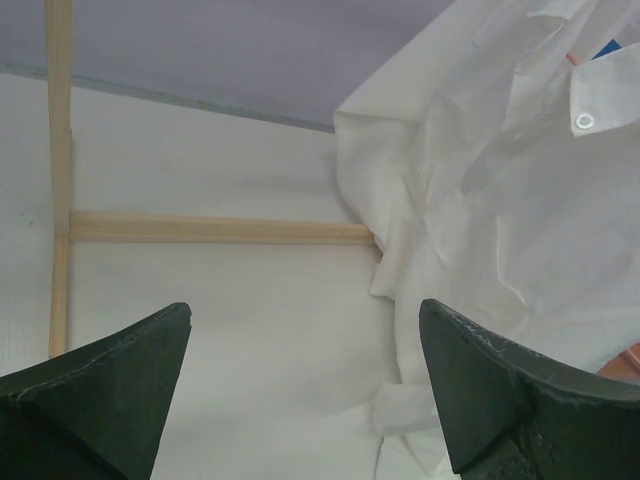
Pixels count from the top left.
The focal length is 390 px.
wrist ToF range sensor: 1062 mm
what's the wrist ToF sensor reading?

1062 mm

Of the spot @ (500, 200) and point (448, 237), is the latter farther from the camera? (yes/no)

Yes

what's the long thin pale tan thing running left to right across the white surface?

It's a wooden strip.

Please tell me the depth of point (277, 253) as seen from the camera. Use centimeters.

54.8 centimeters

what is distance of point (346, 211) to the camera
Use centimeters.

66.4 centimeters

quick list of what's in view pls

wooden strips, crumpled white sheet, white surface, two dark gripper fingers

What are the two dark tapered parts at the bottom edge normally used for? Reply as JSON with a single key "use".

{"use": "gripping and holding objects"}

